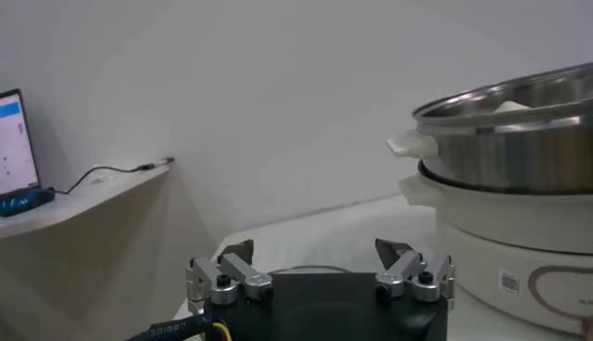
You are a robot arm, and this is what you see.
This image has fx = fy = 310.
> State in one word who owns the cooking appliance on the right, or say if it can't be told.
Unknown
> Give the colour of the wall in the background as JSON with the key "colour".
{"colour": "grey"}
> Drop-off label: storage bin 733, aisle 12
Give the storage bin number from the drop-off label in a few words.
Storage bin 733
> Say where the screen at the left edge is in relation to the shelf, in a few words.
On top of the shelf
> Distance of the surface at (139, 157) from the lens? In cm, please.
~75.0 centimetres
